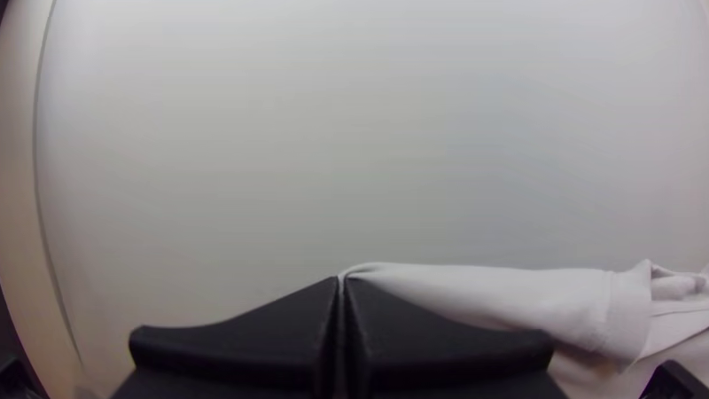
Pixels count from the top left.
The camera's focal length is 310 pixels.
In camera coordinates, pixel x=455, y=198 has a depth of 36 centimeters.
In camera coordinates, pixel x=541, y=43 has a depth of 33 centimeters.
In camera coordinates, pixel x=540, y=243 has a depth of 37 centimeters.
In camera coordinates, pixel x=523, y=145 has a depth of 35 centimeters.
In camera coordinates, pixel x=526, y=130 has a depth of 35 centimeters.
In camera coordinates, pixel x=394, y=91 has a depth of 35 centimeters.
